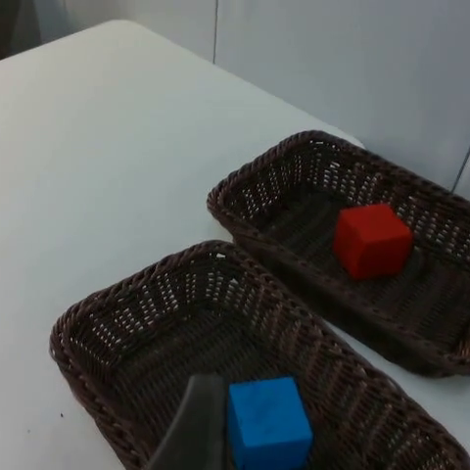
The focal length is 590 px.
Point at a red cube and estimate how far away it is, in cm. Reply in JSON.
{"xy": [371, 237], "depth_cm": 54.2}
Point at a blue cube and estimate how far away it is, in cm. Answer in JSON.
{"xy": [269, 431], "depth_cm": 41.3}
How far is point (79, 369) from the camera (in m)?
0.44
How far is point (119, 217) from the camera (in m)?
0.66
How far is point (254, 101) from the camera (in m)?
0.84
